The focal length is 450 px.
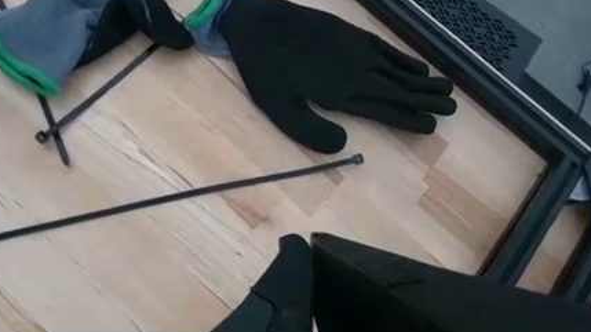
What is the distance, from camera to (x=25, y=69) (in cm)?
30.4

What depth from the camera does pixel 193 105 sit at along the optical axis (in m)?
0.35

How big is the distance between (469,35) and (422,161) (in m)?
0.50

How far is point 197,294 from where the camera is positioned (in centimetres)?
30.1

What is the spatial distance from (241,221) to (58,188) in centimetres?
13.1

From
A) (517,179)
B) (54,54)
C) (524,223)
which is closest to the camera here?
(54,54)

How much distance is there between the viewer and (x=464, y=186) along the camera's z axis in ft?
1.23

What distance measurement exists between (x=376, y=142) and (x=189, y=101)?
0.505ft

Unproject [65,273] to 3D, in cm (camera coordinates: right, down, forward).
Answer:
(-15.3, 7.2, 28.7)

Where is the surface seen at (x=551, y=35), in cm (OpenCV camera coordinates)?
(91.1, -46.6, 164.7)

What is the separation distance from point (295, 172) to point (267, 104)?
0.06 metres

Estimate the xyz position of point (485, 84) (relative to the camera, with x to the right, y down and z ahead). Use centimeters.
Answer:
(16.2, -6.9, 39.1)

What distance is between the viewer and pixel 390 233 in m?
0.35

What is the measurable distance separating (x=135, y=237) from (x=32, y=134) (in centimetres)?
10.8

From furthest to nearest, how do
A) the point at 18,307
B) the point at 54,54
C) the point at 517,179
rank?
the point at 517,179, the point at 54,54, the point at 18,307

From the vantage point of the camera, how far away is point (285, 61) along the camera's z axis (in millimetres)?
361

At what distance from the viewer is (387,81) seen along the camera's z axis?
1.198 ft

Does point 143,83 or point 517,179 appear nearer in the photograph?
point 143,83

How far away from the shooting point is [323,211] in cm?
34.0

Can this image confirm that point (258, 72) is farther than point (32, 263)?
Yes

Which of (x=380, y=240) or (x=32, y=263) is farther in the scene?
(x=380, y=240)

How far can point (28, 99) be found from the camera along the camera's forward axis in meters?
0.32
